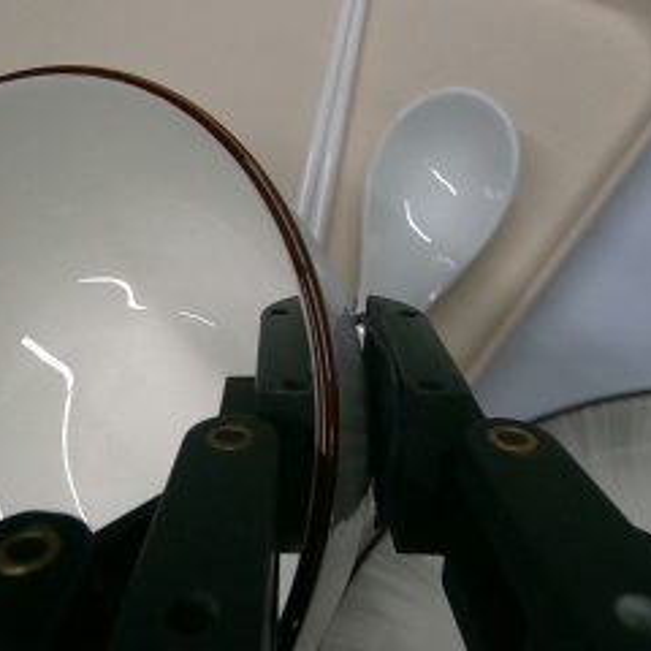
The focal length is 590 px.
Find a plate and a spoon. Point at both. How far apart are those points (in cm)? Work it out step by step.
Plate: at (50, 259), depth ≈ 16.7 cm
Spoon: at (446, 166), depth ≈ 17.1 cm
Difference in the image plane ≈ 11.7 cm
Depth difference = 17.1 - 16.7 = 0.4 cm
Total distance = √(difference in the image plane² + depth difference²) = √(11.7² + 0.4²) = 11.7 cm
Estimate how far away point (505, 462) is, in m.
0.066
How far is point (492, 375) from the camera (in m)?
0.166
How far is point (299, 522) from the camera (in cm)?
7.6
